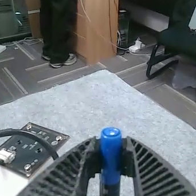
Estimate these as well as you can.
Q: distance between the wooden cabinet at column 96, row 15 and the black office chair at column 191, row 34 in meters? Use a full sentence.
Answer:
The straight-line distance between the wooden cabinet at column 96, row 15 and the black office chair at column 191, row 34 is 0.67 m.
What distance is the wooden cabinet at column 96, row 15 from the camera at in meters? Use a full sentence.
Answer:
The depth at the wooden cabinet at column 96, row 15 is 1.83 m.
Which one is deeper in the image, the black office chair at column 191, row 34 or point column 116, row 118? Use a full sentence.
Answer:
From the camera's viewpoint, the farther of point column 116, row 118 and the black office chair at column 191, row 34 is the black office chair at column 191, row 34.
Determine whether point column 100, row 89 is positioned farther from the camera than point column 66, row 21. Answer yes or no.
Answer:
No
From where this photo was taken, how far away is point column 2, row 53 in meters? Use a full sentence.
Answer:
Point column 2, row 53 is at a depth of 2.19 m.
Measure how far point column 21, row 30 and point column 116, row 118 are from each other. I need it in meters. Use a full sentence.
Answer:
The distance separating point column 21, row 30 and point column 116, row 118 is roughly 2.14 m.
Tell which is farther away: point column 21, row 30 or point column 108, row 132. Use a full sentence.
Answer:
Seen from the camera, of point column 21, row 30 and point column 108, row 132 the further one is point column 21, row 30.
